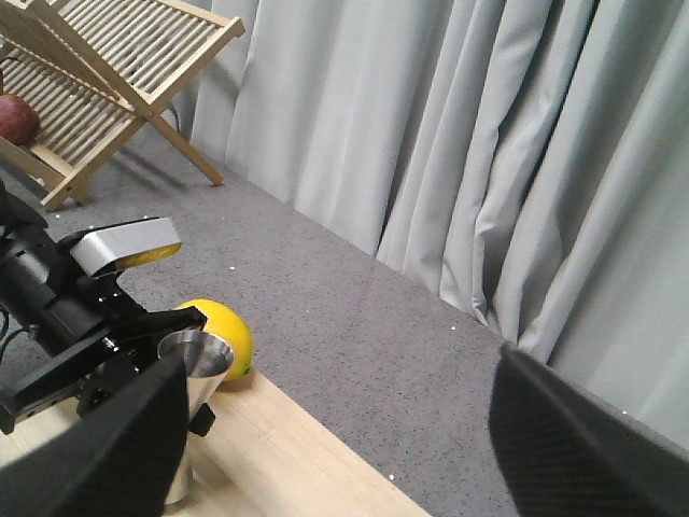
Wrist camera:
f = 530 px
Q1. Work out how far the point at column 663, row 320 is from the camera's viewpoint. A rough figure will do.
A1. roughly 58 cm

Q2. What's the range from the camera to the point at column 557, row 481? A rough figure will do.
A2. roughly 9 cm

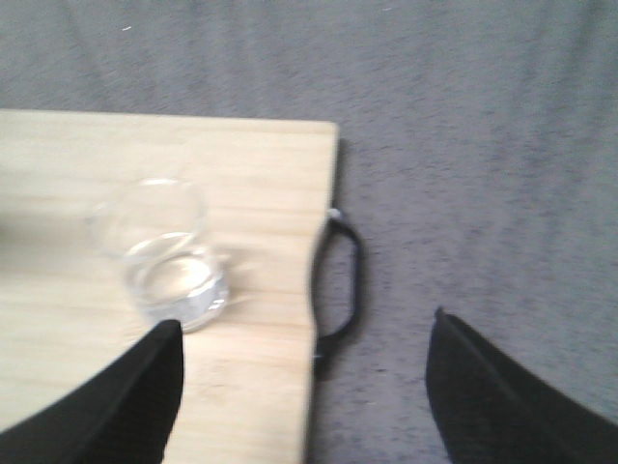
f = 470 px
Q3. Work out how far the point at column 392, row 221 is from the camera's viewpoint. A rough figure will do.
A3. roughly 30 cm

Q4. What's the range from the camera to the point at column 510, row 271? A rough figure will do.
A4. roughly 27 cm

